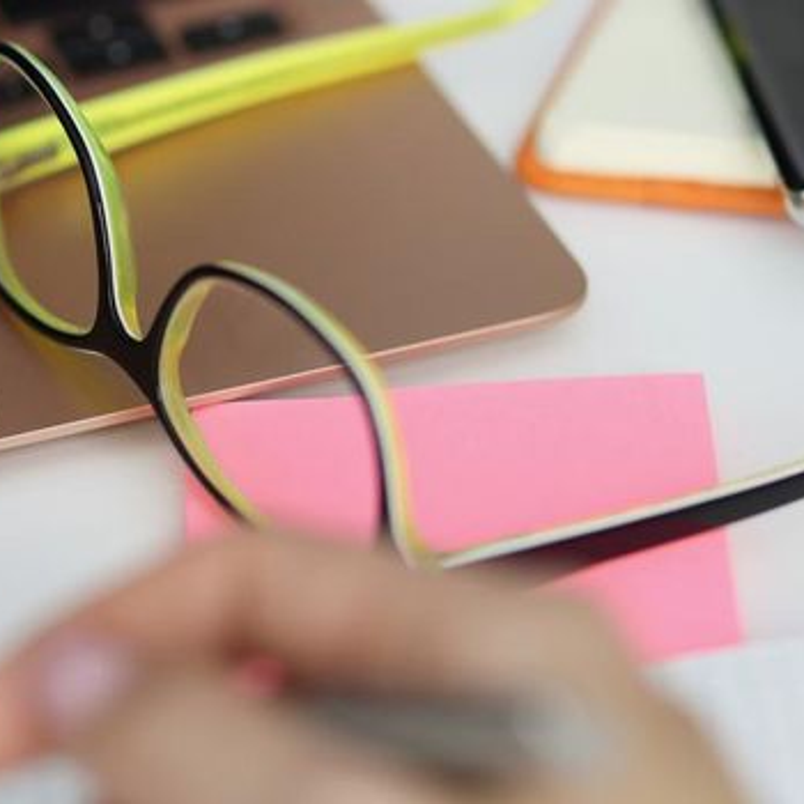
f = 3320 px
**What is the longest dimension of the pink sticky note at (504, 481) (meters)? Tell me briefly.**
Approximately 0.079 meters.

**depth from camera for the eyeglasses at (180, 331)
In meters, please. Tell me briefly.**
Maybe 0.472 meters.

